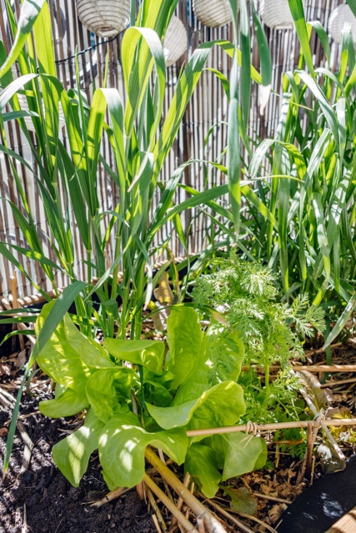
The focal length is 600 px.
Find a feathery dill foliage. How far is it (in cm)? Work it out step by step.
Location: (259, 332)
Opposite edges: (233, 252), (291, 419)
Apparent span = √((291 − 233)² + (419 − 252)²) = 177 px
True span ≈ 23.6 cm
Depth = focal length × true span ÷ apparent span = 600 × 23.6 ÷ 177 = 80.0 cm
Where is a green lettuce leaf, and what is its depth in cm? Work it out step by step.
Location: (203, 409)
Opposite edges: (155, 420), (243, 400)
Apparent span = √((243 − 155)² + (420 − 400)²) = 90 px
True span ≈ 11.1 cm
Depth = focal length × true span ÷ apparent span = 600 × 11.1 ÷ 90 = 74.0 cm
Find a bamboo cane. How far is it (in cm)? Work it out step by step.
Location: (184, 494)
Opposite edges: (146, 448), (221, 532)
Apparent span = √((221 − 146)² + (532 − 448)²) = 113 px
True span ≈ 13.8 cm
Depth = focal length × true span ÷ apparent span = 600 × 13.8 ÷ 113 = 73.3 cm
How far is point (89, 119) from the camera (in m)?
0.754
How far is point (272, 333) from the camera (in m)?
0.782
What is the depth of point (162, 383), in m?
0.851
